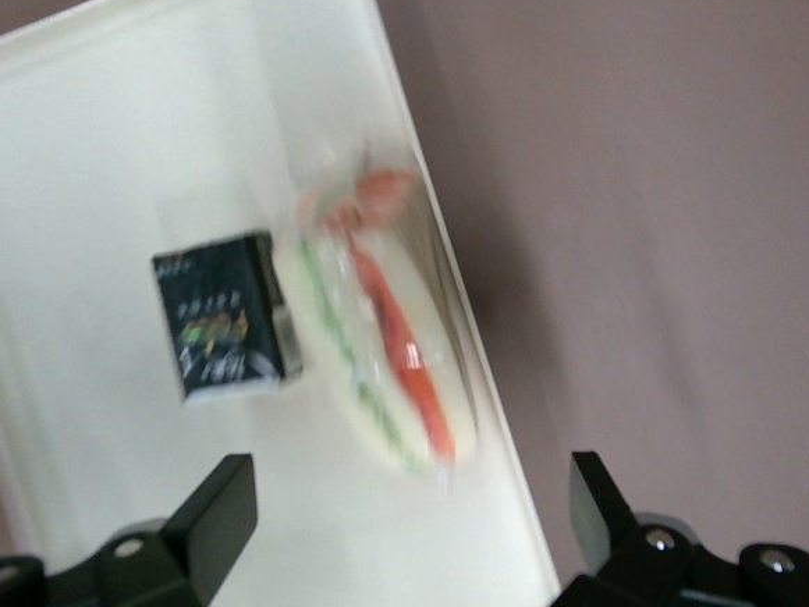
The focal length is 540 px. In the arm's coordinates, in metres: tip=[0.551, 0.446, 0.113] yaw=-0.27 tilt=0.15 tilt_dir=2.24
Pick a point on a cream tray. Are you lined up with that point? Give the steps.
Cream tray: at (139, 148)
Spot straight below the gripper: (447, 399)
Gap right in the picture ≈ -0.169 m
Gap up in the picture ≈ 0.118 m
Picture right, in the arm's axes = (cos(yaw), sin(yaw)) = (cos(-0.27), sin(-0.27)) = (0.964, -0.267)
Picture up, in the arm's axes = (-sin(yaw), cos(yaw)) = (0.267, 0.964)
Move = gap right · picture right + gap up · picture up = -0.169 · (0.964, -0.267) + 0.118 · (0.267, 0.964) = (-0.131, 0.159) m
Goal = tip + move = (0.551, 0.446) + (-0.131, 0.159) = (0.420, 0.605) m
Length of the move = √((-0.131)² + 0.159²) = 0.206 m
Lined up (within 0.02 m)? 0.206 ≥ 0.02, so no
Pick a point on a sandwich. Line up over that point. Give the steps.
Sandwich: at (385, 358)
Spot straight below the gripper: (447, 399)
Gap right in the picture ≈ -0.021 m
Gap up in the picture ≈ 0.019 m
Picture right, in the arm's axes = (cos(yaw), sin(yaw)) = (cos(-0.27), sin(-0.27)) = (0.964, -0.267)
Picture up, in the arm's axes = (-sin(yaw), cos(yaw)) = (0.267, 0.964)
Move = gap right · picture right + gap up · picture up = -0.021 · (0.964, -0.267) + 0.019 · (0.267, 0.964) = (-0.015, 0.024) m
Goal = tip + move = (0.551, 0.446) + (-0.015, 0.024) = (0.536, 0.470) m
Length of the move = √((-0.015)² + 0.024²) = 0.028 m
Lined up to begin with (within 0.02 m)? 0.028 ≥ 0.02, so no
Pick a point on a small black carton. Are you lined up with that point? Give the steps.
Small black carton: at (223, 316)
Spot straight below the gripper: (447, 399)
Gap right in the picture ≈ -0.107 m
Gap up in the picture ≈ 0.032 m
Picture right, in the arm's axes = (cos(yaw), sin(yaw)) = (cos(-0.27), sin(-0.27)) = (0.964, -0.267)
Picture up, in the arm's axes = (-sin(yaw), cos(yaw)) = (0.267, 0.964)
Move = gap right · picture right + gap up · picture up = -0.107 · (0.964, -0.267) + 0.032 · (0.267, 0.964) = (-0.095, 0.059) m
Goal = tip + move = (0.551, 0.446) + (-0.095, 0.059) = (0.456, 0.505) m
Length of the move = √((-0.095)² + 0.059²) = 0.112 m
Lined up (within 0.02 m)? 0.112 ≥ 0.02, so no
